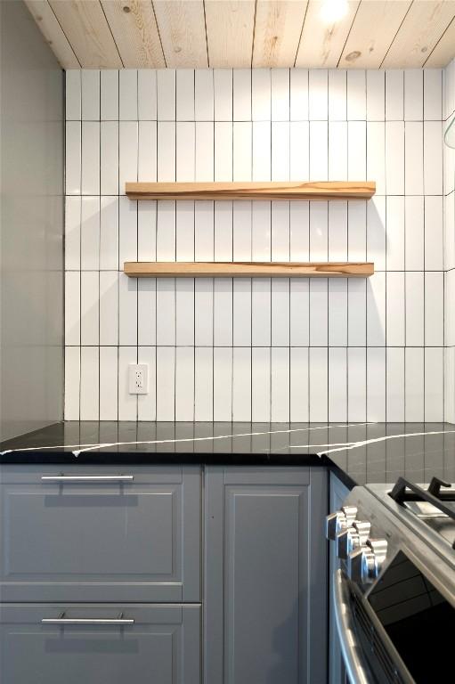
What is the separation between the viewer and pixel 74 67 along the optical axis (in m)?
2.01

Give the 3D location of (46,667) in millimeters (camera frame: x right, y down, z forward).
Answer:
(-478, 862, 1375)

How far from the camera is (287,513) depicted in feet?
4.50

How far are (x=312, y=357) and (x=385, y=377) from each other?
291 mm

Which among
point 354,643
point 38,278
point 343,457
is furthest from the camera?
point 38,278

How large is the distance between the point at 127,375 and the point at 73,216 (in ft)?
2.13

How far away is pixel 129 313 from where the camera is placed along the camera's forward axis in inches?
78.4

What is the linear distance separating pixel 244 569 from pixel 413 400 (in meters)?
0.99

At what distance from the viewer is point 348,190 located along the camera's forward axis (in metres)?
1.87

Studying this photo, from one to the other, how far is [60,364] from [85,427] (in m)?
0.29

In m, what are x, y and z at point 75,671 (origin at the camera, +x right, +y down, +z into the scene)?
(-0.40, 0.87, 1.37)

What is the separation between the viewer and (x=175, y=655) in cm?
138

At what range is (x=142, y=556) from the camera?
1371 mm

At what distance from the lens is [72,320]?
200 cm

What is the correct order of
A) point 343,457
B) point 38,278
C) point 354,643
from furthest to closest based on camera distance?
point 38,278 → point 343,457 → point 354,643

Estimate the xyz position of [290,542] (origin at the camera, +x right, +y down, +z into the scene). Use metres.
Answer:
(0.17, 0.53, 1.37)

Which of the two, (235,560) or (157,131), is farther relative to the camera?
(157,131)

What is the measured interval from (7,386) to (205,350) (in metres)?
0.72

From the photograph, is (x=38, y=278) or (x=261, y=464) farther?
(x=38, y=278)

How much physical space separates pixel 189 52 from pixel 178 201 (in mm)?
530

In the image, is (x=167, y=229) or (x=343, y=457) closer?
(x=343, y=457)

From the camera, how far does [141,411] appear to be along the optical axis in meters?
1.98

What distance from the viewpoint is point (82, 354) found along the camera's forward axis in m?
2.00
